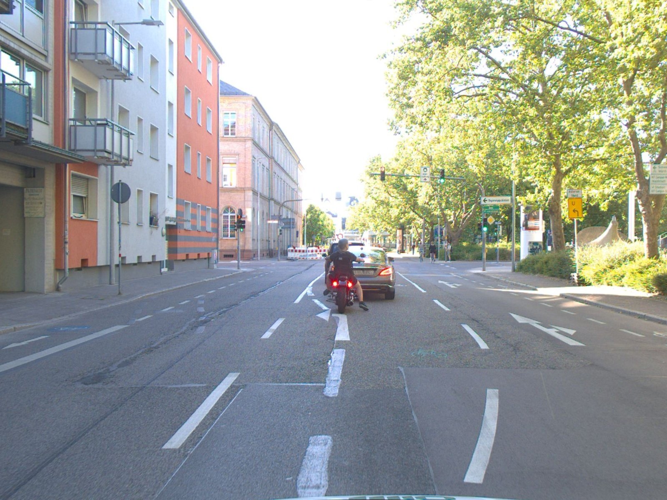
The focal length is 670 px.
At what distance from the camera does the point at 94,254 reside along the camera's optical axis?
22.3 metres

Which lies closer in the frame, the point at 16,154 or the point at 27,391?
the point at 27,391

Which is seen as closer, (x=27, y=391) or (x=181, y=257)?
(x=27, y=391)

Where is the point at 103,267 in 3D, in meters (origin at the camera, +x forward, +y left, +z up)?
(23.52, 7.89, -0.56)

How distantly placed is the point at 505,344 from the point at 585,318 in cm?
490

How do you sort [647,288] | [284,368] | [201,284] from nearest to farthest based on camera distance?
1. [284,368]
2. [647,288]
3. [201,284]

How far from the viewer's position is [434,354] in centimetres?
951

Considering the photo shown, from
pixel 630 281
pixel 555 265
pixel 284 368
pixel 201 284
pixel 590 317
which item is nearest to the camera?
pixel 284 368

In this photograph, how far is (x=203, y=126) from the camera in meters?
37.9

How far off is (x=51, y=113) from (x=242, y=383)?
48.7ft

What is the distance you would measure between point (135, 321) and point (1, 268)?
300 inches

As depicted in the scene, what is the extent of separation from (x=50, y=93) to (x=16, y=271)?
4.91 meters

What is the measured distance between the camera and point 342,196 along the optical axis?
62.4 meters

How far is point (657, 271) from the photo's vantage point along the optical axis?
19.6 metres

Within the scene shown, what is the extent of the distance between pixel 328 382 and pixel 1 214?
15.4 meters

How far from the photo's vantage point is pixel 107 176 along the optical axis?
23.5 metres

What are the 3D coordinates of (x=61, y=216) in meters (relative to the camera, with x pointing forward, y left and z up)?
(19.92, 7.87, 0.94)

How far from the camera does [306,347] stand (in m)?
10.1

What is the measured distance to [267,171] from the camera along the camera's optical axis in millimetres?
69913

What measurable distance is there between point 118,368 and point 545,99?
2590cm

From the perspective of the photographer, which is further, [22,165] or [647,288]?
[647,288]

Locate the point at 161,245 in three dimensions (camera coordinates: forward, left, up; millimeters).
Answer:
(29940, 7530, 196)

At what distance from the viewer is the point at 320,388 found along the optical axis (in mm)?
7263
